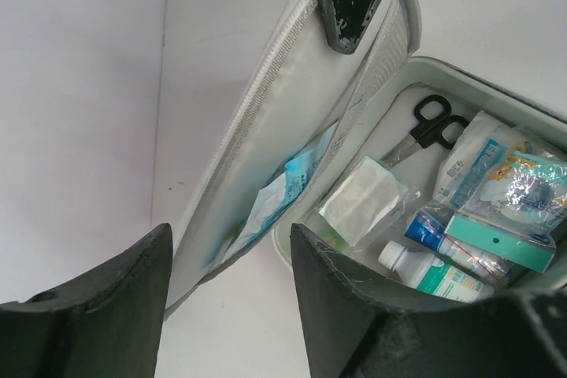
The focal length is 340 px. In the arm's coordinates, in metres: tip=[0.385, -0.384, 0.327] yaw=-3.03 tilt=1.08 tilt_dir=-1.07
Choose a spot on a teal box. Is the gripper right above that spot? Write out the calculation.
Teal box: pixel (528, 251)
Where the gripper would land: (378, 221)
Offset right in the picture ~ 0.125 m
Offset up in the picture ~ -0.026 m
Picture right, in the arm's axes = (cos(yaw), sin(yaw)) = (cos(-3.03), sin(-3.03)) = (-0.994, -0.111)
Picture up, in the arm's axes = (-sin(yaw), cos(yaw)) = (0.111, -0.994)
Move = offset right * picture right + offset up * picture up = 0.125 * (-0.994, -0.111) + (-0.026) * (0.111, -0.994) = (-0.127, 0.012) m
New position = tip + move = (0.385, -0.384) + (-0.127, 0.012) = (0.258, -0.372) m
Length of the move = sqrt((-0.127)**2 + 0.012**2) = 0.128 m
Lined up (within 0.02 m)? 0.128 >= 0.02, so no
